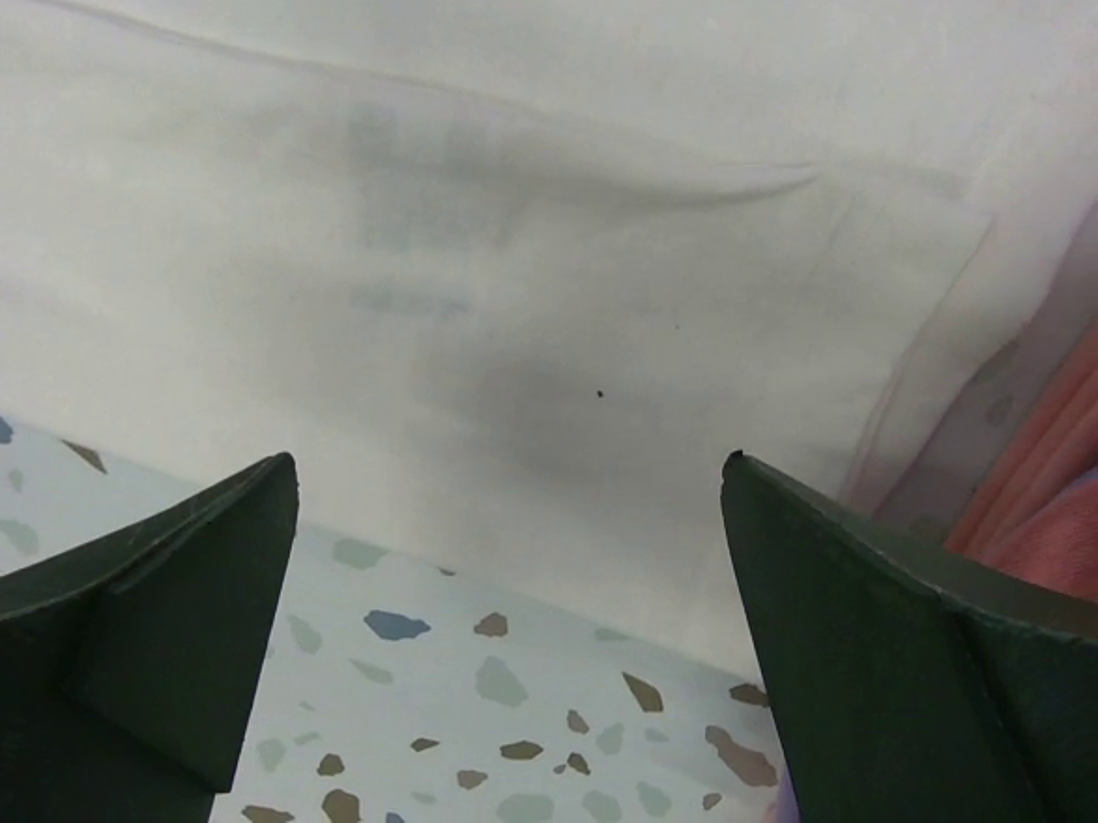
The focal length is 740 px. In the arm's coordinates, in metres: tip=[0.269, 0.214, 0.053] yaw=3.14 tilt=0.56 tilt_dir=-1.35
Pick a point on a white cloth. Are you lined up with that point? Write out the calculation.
White cloth: pixel (464, 206)
Where the gripper would land: (531, 402)
Error right in the picture ≈ -0.015 m
Error up in the picture ≈ 0.049 m
Picture right, in the arm's axes = (cos(yaw), sin(yaw)) = (cos(3.14), sin(3.14)) = (-1.000, 0.002)
Picture up, in the arm's axes = (-sin(yaw), cos(yaw)) = (-0.002, -1.000)
Move = error right * picture right + error up * picture up = -0.015 * (-1.000, 0.002) + 0.049 * (-0.002, -1.000) = (0.015, -0.049) m
Goal = tip + move = (0.269, 0.214) + (0.015, -0.049) = (0.284, 0.165) m
Distance to move = sqrt(0.015^2 + (-0.049)^2) = 0.051 m
Lined up (within 0.02 m)? 0.051 >= 0.02, so no
